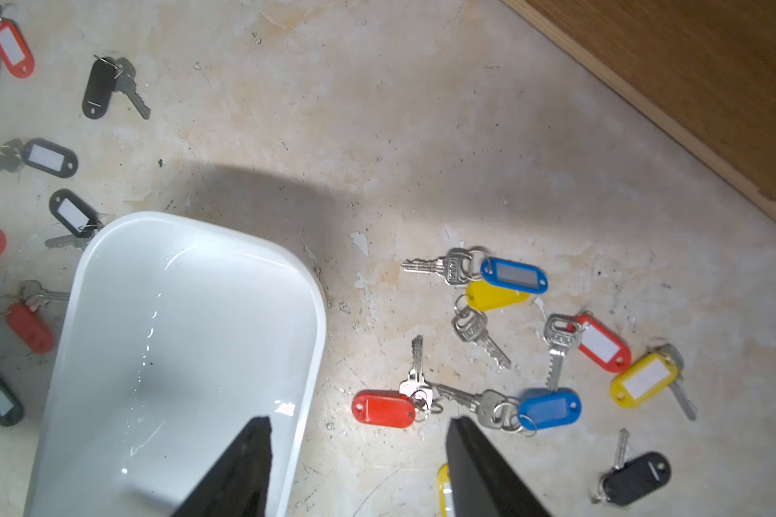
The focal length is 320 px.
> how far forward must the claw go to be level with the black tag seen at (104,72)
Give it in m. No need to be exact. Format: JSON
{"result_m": 0.24}
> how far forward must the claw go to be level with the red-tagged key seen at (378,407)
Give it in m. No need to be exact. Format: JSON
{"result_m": 0.11}
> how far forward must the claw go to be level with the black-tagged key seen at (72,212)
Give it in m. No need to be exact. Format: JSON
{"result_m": 0.20}
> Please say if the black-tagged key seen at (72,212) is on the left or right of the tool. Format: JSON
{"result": "left"}
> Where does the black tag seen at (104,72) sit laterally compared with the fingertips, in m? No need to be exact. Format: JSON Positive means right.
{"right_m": -0.21}
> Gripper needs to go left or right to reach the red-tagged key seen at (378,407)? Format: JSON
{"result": "right"}
